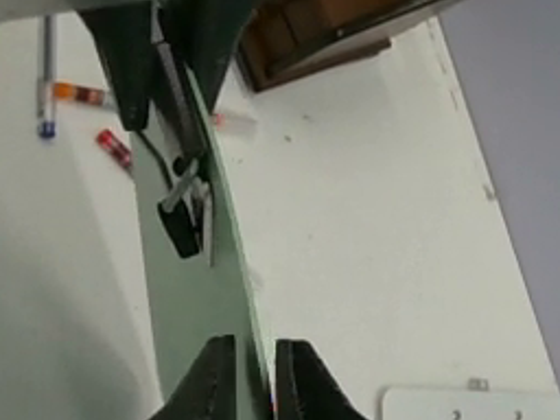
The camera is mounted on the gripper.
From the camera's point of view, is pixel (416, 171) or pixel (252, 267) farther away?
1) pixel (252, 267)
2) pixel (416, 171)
2
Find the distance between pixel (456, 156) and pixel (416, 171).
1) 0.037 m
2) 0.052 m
2
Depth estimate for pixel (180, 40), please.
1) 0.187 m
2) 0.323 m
1
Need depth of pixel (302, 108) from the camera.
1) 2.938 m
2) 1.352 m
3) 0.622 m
3
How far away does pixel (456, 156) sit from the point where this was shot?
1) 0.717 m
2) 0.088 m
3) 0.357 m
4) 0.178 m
1
